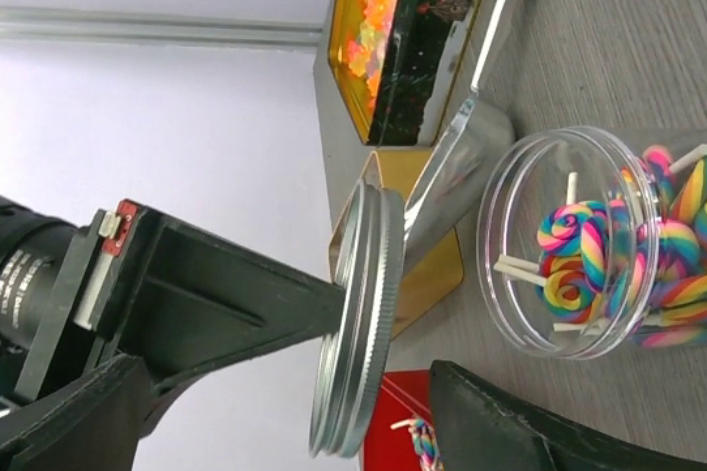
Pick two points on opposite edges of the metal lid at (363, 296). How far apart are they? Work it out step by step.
Physical size ≈ 9.6 cm
Opposite edges: (337, 454), (381, 189)
Apparent size = sqrt((381 - 337)^2 + (454 - 189)^2) = 269 px
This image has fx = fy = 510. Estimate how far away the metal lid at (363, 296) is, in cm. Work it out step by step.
Depth = focal length * physical size / apparent size = 510 * 9.6 / 269 = 18.2 cm
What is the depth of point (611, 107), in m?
0.23
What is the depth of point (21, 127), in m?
0.72
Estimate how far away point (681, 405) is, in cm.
19.8
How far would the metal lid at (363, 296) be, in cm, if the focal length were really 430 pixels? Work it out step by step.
Depth = focal length * physical size / apparent size = 430 * 9.6 / 269 = 15.3 cm
